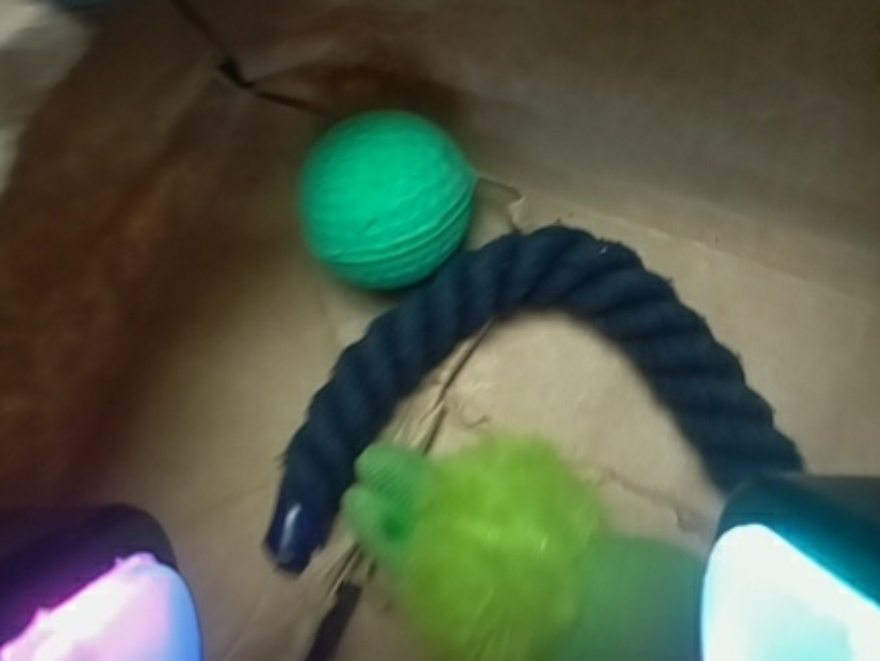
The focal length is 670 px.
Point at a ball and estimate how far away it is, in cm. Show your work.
Position in the image: (389, 184)
Endpoints: (388, 110), (388, 287)
Size in the image = 287 - 110 = 177 px
Physical size ≈ 4.0 cm
Depth = focal length × physical size / size in the image = 670 × 4.0 / 177 = 15.1 cm
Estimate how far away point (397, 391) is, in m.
0.154
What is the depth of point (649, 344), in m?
0.150
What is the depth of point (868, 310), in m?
0.155
